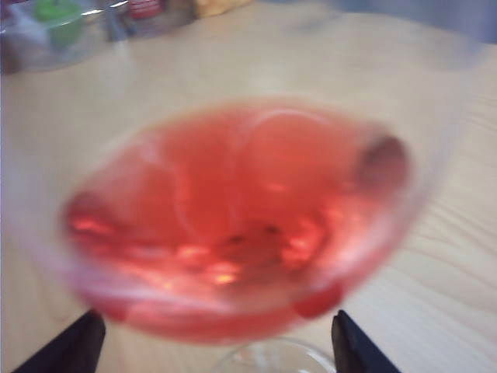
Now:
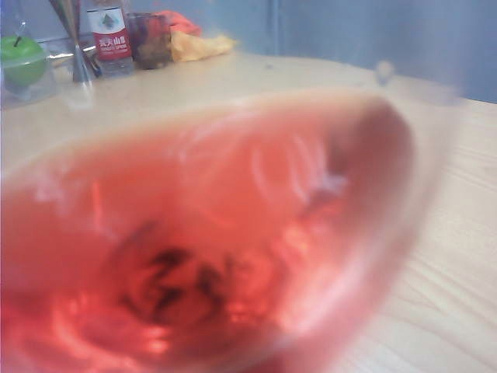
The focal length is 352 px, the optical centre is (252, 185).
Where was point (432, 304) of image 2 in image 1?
[448, 240]
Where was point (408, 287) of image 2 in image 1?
[428, 227]
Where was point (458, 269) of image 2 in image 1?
[475, 212]
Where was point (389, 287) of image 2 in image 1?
[411, 227]
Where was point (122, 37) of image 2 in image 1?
out of view
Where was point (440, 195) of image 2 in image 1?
[465, 146]
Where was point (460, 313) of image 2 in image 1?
[472, 248]
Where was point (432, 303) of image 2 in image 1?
[448, 240]
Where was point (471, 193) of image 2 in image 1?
[495, 143]
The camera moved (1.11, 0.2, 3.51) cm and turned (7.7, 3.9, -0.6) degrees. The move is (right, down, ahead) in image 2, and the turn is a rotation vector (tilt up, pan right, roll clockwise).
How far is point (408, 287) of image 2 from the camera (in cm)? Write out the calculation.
Match in image 1: (428, 227)
Lens distortion: small
Corrected for the turn = (428, 227) rotated by (-7.7, -3.9, 0.6) degrees = (402, 276)
Disparity in y = 276 - 287 = -11 px
Pixels from centre = 276 - 185 = 91 px
Depth = (focal length * move down - pixels from centre * move ahead) / disparity = (352 * 0.2 - 91 * 3.51) / (-11) = (70.4 - 319.41) / (-11) = -249.01 / (-11) = 22.6 cm
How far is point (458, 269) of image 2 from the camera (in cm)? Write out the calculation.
Match in image 1: (475, 212)
Lens distortion: small
Corrected for the turn = (475, 212) rotated by (-7.7, -3.9, 0.6) degrees = (446, 261)
Disparity in x = 446 - 458 = -12 px
Pixels from centre = 446 - 252 = 194 px
Depth = (focal length * move right - pixels from centre * move ahead) / disparity = (352 * 1.11 - 194 * 3.51) / (-12) = (390.72 - 680.94) / (-12) = -290.22 / (-12) = 24.2 cm
